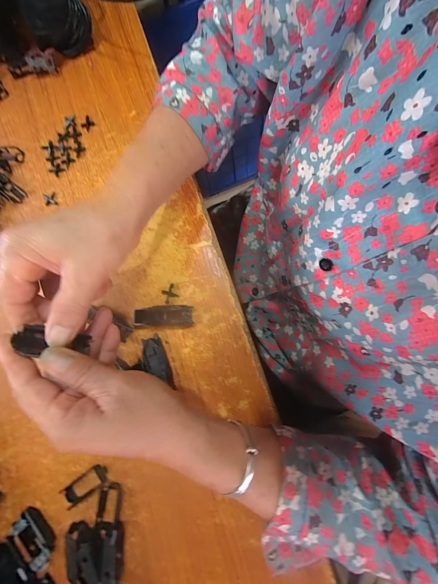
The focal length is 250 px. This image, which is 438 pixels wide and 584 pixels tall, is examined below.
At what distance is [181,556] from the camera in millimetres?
256

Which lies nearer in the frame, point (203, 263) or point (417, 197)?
point (417, 197)

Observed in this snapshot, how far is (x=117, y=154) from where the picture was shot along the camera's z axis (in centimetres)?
32.6

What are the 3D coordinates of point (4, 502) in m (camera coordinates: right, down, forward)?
(-0.246, 0.242, 0.286)

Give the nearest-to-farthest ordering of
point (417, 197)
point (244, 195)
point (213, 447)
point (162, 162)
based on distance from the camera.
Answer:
1. point (417, 197)
2. point (213, 447)
3. point (162, 162)
4. point (244, 195)

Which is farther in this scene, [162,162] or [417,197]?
[162,162]

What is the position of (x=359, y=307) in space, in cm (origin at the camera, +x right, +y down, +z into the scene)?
(11.9, 1.3, 21.1)

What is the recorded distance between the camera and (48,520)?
10.83 inches

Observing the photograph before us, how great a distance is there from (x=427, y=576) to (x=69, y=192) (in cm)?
50.1

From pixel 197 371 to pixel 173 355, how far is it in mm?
33

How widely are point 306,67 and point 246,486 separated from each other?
0.303 m

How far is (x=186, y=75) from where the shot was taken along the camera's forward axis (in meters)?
0.222

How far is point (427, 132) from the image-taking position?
13.1cm

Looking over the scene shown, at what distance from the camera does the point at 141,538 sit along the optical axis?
0.854ft

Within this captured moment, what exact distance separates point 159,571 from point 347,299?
33.1 cm

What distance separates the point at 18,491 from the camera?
0.934 feet

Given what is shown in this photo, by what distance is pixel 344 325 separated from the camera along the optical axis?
22.5cm

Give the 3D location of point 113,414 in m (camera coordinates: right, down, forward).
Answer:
(-0.070, 0.081, 0.166)

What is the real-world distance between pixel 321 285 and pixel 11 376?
255 mm

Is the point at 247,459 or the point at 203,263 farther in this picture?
the point at 203,263

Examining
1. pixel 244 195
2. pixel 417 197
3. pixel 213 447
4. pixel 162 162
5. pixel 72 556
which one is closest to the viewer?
pixel 417 197

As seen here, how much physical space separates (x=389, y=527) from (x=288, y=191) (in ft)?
0.929

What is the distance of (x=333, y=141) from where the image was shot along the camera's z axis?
187 millimetres
